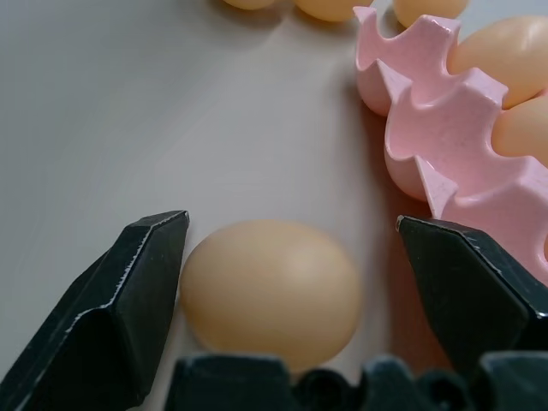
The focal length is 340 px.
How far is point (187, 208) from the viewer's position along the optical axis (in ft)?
0.362

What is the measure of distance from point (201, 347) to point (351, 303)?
0.045 metres

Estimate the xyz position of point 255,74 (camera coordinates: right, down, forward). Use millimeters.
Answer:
(-7, -57, 149)

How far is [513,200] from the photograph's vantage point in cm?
10.5

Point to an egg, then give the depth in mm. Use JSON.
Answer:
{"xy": [271, 290], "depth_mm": 73}

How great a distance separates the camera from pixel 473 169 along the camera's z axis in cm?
12.3

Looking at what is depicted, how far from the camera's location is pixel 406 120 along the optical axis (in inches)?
4.96

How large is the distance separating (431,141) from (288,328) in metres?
0.102

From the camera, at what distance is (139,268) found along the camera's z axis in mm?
65

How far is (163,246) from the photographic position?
7.8 cm

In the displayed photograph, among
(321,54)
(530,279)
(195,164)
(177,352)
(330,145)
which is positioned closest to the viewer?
(530,279)

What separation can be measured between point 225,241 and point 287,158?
5.6 centimetres

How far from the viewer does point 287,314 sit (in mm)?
71

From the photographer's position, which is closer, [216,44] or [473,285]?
[473,285]

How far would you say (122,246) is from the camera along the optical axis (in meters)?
0.067

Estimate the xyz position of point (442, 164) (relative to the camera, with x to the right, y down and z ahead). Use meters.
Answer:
(0.066, -0.015, 0.131)

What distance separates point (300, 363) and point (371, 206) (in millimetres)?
74

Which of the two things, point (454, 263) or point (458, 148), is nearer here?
point (454, 263)
